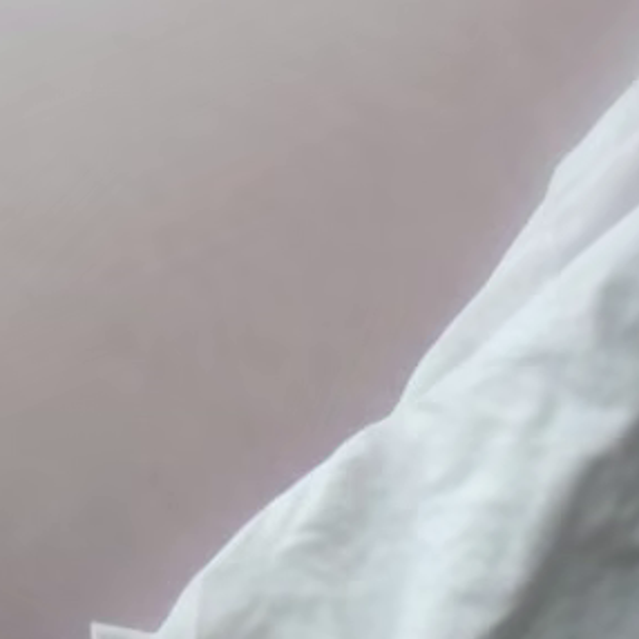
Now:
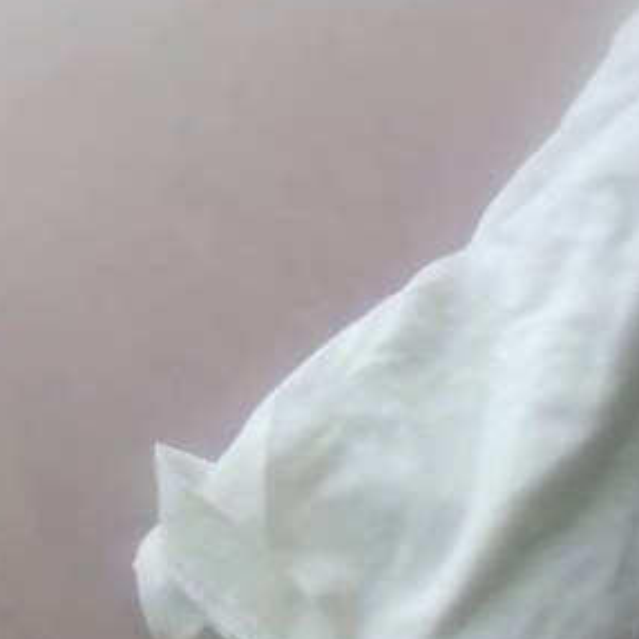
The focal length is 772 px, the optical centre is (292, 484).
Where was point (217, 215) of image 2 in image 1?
[152, 369]
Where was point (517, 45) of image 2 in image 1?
[457, 184]
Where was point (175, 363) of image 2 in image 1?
[110, 520]
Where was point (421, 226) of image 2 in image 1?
[351, 384]
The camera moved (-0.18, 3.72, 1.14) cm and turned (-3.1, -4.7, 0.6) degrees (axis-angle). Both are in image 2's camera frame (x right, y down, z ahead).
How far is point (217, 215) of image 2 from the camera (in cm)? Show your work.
Same point in image 1: (152, 369)
Lens distortion: too large to triangulate
Estimated depth ~ 24.5 cm
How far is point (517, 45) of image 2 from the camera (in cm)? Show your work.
Same point in image 1: (457, 184)
Lens distortion: too large to triangulate
Estimated depth ~ 25.2 cm
